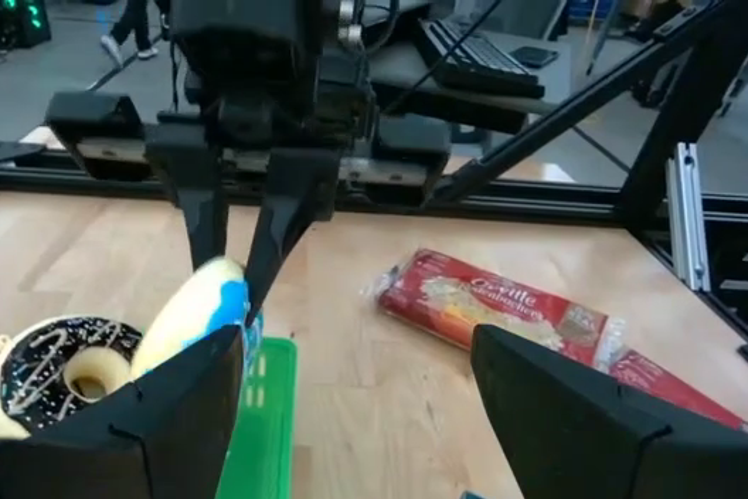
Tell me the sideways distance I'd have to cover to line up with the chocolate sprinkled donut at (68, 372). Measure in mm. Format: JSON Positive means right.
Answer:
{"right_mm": -123}
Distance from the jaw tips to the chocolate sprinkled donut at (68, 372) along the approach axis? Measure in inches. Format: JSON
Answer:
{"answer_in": 3.2}
